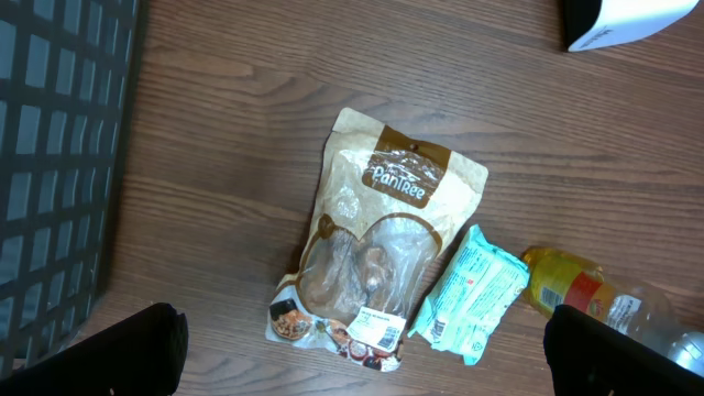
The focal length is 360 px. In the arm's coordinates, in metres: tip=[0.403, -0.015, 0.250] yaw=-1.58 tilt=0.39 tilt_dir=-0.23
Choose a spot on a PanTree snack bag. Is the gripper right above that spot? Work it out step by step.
PanTree snack bag: pixel (402, 187)
Going straight down, the gripper lands at: (330, 216)
Gap right in the image ≈ 0.066 m
Gap up in the image ≈ 0.026 m
Image right, in the arm's axes = (cos(yaw), sin(yaw)) = (cos(-1.58), sin(-1.58)) = (-0.009, -1.000)
Image up, in the arm's axes = (-sin(yaw), cos(yaw)) = (1.000, -0.009)
Move = gap right × image right + gap up × image up = 0.066 × (-0.009, -1.000) + 0.026 × (1.000, -0.009) = (0.025, -0.066) m
Target = tip + move = (0.403, -0.015) + (0.025, -0.066) = (0.428, -0.081) m
Distance to move = √(0.025² + (-0.066)²) = 0.071 m
Lined up (within 0.02 m)? 0.071 ≥ 0.02, so no
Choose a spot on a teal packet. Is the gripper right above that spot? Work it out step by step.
Teal packet: pixel (485, 278)
Going straight down, the gripper lands at: (330, 216)
Gap right in the image ≈ 0.146 m
Gap up in the image ≈ -0.059 m
Image right, in the arm's axes = (cos(yaw), sin(yaw)) = (cos(-1.58), sin(-1.58)) = (-0.009, -1.000)
Image up, in the arm's axes = (-sin(yaw), cos(yaw)) = (1.000, -0.009)
Move = gap right × image right + gap up × image up = 0.146 × (-0.009, -1.000) + (-0.059) × (1.000, -0.009) = (-0.060, -0.145) m
Target = tip + move = (0.403, -0.015) + (-0.060, -0.145) = (0.343, -0.160) m
Distance to move = √((-0.060)² + (-0.145)²) = 0.157 m
Lined up (within 0.02 m)? 0.157 ≥ 0.02, so no
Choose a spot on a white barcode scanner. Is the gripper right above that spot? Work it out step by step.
White barcode scanner: pixel (605, 22)
Going straight down, the gripper lands at: (330, 216)
Gap right in the image ≈ 0.225 m
Gap up in the image ≈ 0.166 m
Image right, in the arm's axes = (cos(yaw), sin(yaw)) = (cos(-1.58), sin(-1.58)) = (-0.009, -1.000)
Image up, in the arm's axes = (-sin(yaw), cos(yaw)) = (1.000, -0.009)
Move = gap right × image right + gap up × image up = 0.225 × (-0.009, -1.000) + 0.166 × (1.000, -0.009) = (0.164, -0.226) m
Target = tip + move = (0.403, -0.015) + (0.164, -0.226) = (0.567, -0.241) m
Distance to move = √(0.164² + (-0.226)²) = 0.279 m
Lined up (within 0.02 m)? 0.279 ≥ 0.02, so no
